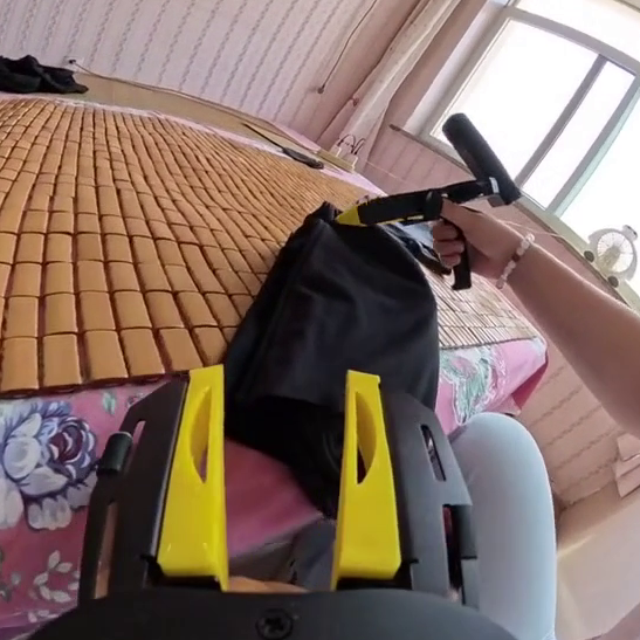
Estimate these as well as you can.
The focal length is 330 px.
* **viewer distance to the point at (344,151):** 168.8 cm
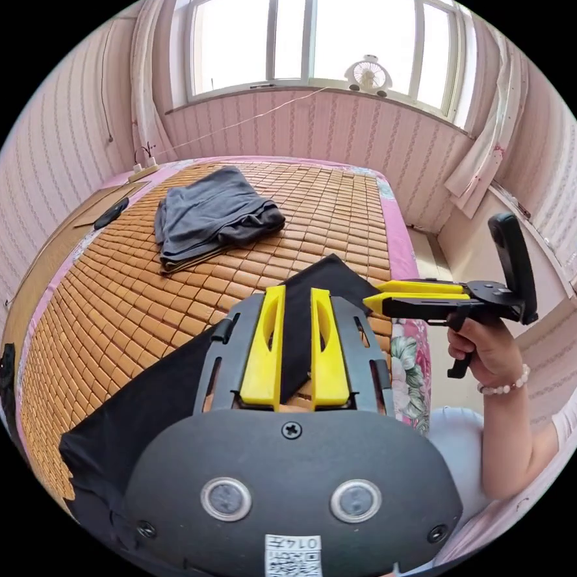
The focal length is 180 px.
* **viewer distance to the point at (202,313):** 26.6 cm
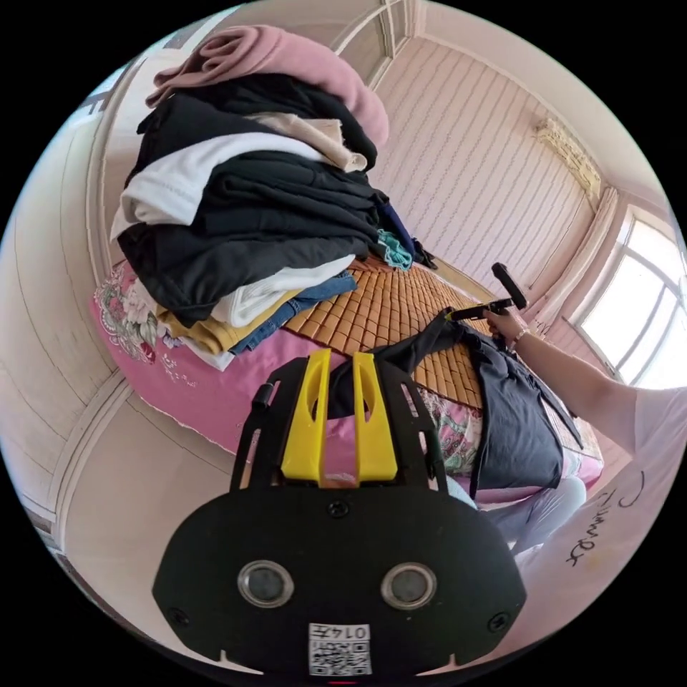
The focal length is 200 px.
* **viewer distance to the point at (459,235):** 179.2 cm
